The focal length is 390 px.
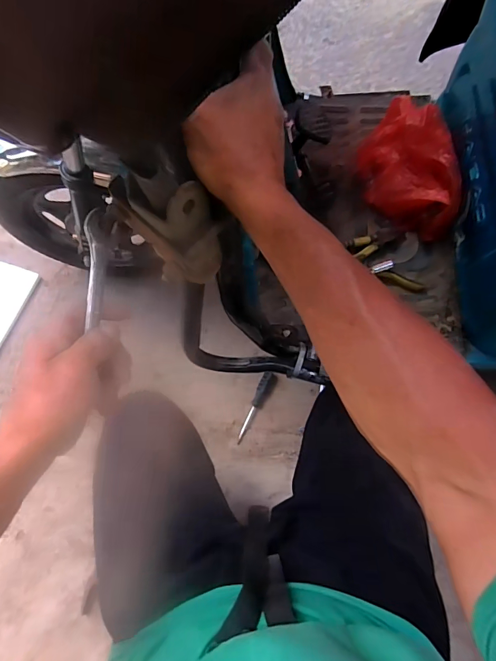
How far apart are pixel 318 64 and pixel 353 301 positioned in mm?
1448

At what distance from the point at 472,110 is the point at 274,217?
707mm

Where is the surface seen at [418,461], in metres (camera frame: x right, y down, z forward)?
(0.111, 0.086, 0.253)

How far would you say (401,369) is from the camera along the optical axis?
253 mm

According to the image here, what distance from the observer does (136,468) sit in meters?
0.591

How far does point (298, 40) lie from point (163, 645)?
1711 mm

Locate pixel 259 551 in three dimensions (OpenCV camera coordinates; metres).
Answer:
(0.016, 0.289, 0.506)

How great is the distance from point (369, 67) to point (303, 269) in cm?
149.0

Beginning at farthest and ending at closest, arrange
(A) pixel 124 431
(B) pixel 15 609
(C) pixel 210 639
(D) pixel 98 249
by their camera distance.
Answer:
(B) pixel 15 609
(A) pixel 124 431
(C) pixel 210 639
(D) pixel 98 249

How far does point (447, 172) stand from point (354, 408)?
626mm

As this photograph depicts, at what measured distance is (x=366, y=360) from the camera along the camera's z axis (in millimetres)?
273

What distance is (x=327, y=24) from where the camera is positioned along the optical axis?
55.64 inches

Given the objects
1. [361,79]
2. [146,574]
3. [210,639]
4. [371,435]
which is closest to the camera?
[371,435]

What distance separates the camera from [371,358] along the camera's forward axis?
0.269m

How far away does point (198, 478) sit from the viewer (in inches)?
24.07

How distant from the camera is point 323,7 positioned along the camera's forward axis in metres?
1.417

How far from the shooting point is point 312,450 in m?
0.628

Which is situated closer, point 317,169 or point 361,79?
point 317,169

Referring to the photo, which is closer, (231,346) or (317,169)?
(317,169)

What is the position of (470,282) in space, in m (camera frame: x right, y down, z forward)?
(0.394, -0.084, 0.684)

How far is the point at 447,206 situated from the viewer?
0.706 meters

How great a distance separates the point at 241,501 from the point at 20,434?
0.665 m
